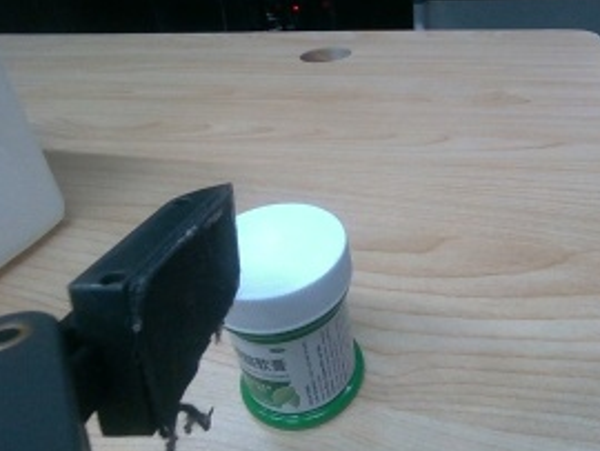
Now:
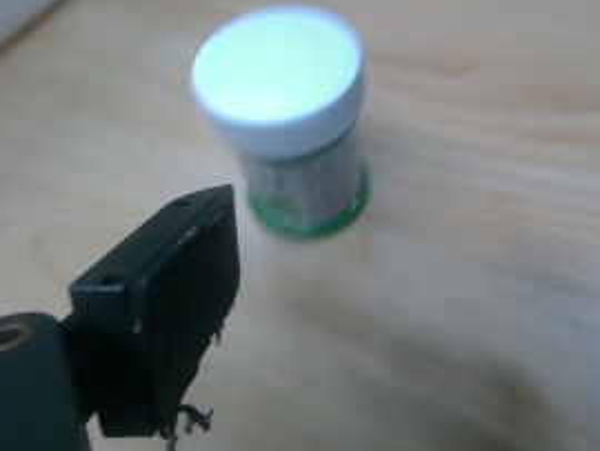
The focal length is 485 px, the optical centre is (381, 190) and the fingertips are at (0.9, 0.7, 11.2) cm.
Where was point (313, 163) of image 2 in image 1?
[309, 335]
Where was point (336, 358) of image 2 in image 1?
out of view
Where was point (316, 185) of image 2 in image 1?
[313, 361]
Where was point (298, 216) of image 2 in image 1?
[297, 401]
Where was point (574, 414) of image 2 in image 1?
out of view
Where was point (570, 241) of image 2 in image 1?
[569, 390]
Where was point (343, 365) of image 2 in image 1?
out of view
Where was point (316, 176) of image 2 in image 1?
[313, 351]
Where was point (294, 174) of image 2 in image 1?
[292, 351]
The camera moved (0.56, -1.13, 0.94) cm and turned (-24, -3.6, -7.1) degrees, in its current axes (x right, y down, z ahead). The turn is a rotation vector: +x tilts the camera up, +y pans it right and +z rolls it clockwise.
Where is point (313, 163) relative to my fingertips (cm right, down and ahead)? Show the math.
In image 1: (309, 335)
Lens distortion: small
Corrected for the turn = (309, 335) rotated by (24, 3.6, 7.1) degrees = (338, 120)
Shift in y = 120 - 163 = -43 px
Pixels from centre = 120 - 190 = -70 px
Depth = (focal length * move down - pixels from centre * move ahead) / shift = (485 * (-1.13) - (-70) * 0.94) / (-43) = (-548.05 - (-65.8)) / (-43) = -482.25 / (-43) = 11.2 cm
Right of the camera = (x - centre x) * depth / focal length = (313 - 381) * 11.2 / 485 = -1.6 cm
Down from the camera = (y - centre y) * depth / focal length = (163 - 190) * 11.2 / 485 = -0.6 cm
Offset = (right, down, depth) - fingertips = (-1.6, -0.6, 11.2) - (0.9, 0.7, 11.2) = (-2.5, -1.3, 0.0) cm
Would the fingertips close on that exact spot? maybe
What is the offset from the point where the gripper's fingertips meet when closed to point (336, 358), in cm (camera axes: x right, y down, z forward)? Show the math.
In image 1: out of view, so can't triangulate
Depth by eye ~ 12.7 cm
Right of the camera = (x - centre x) * depth / focal length = (336 - 381) * 12.7 / 485 = -1.2 cm
Down from the camera = (y - centre y) * depth / focal length = (358 - 190) * 12.7 / 485 = 4.4 cm
Offset = (right, down, depth) - fingertips = (-1.2, 4.4, 12.7) - (0.9, 0.7, 11.2) = (-2.1, 3.7, 1.5) cm
Would the fingertips close on that exact spot? no
